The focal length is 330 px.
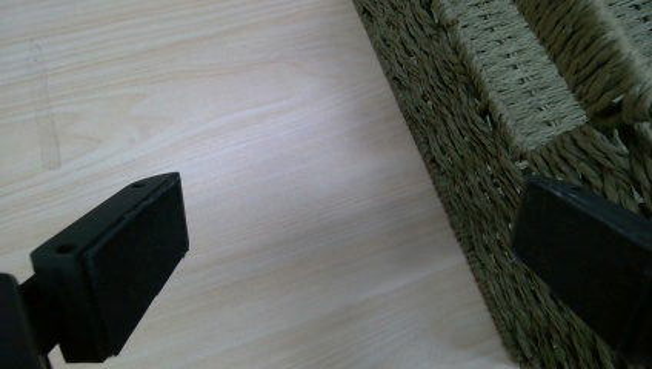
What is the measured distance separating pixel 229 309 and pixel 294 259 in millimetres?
43

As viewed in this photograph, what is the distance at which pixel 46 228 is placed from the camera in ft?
0.59

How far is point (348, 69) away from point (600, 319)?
19.1 centimetres

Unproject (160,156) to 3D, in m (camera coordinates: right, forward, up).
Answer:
(-0.097, 0.196, 0.016)

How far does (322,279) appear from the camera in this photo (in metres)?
0.18

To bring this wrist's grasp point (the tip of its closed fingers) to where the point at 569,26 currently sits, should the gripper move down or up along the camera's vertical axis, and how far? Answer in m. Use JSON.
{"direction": "up", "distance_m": 0.051}

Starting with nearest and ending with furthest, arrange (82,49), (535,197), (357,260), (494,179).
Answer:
(535,197) < (494,179) < (357,260) < (82,49)

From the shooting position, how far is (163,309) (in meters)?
0.17

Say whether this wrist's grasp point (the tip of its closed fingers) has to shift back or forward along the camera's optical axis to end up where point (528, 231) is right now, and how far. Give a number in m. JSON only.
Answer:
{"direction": "back", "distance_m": 0.028}

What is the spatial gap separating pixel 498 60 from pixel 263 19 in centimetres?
16.0

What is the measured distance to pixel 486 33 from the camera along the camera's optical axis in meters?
0.22

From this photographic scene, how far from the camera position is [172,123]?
203 mm

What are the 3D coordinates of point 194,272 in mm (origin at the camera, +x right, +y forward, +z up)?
(-70, 179, -48)

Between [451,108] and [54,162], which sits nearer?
[451,108]

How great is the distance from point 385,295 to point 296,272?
51 mm

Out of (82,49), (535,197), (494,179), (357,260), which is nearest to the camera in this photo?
(535,197)

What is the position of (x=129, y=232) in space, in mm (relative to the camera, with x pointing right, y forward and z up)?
(-39, 67, -10)

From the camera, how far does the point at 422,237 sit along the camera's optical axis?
0.635 feet

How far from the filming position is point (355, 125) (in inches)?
8.30

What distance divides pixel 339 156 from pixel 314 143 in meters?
0.02

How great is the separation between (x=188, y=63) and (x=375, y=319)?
194 millimetres

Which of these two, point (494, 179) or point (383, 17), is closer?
point (494, 179)

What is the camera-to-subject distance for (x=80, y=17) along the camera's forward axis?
219 mm

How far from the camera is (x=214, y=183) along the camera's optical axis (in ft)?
0.64

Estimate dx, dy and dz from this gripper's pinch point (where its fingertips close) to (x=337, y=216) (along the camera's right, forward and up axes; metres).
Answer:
(-0.003, 0.081, -0.012)

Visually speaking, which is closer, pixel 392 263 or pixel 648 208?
pixel 648 208

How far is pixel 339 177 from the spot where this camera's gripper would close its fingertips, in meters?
0.09
